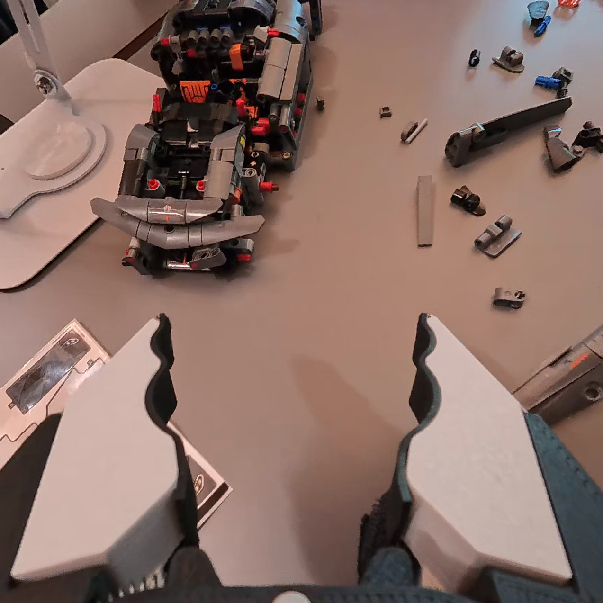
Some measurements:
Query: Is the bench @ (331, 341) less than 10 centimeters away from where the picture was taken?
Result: no
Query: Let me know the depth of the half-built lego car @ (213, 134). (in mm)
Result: 262
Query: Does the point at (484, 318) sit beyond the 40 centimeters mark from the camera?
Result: no
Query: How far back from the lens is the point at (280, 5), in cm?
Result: 30.8
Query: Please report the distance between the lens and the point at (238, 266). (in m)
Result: 0.257
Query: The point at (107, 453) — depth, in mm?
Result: 73
